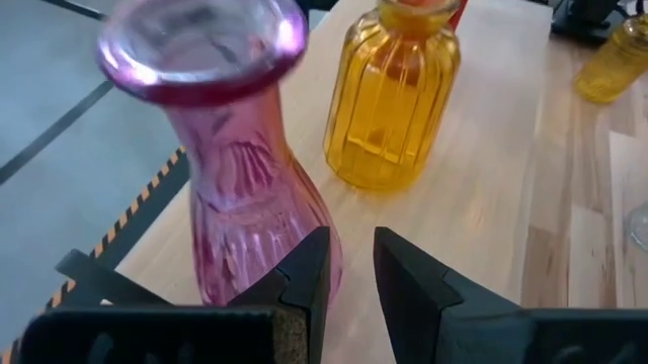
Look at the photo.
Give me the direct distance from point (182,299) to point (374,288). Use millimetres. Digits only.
99
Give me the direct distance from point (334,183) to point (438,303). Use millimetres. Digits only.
150
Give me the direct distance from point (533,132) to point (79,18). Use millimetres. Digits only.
2618
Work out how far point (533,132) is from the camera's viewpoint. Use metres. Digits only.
0.238
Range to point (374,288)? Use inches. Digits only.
6.8
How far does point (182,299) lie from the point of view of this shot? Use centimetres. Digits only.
16.7
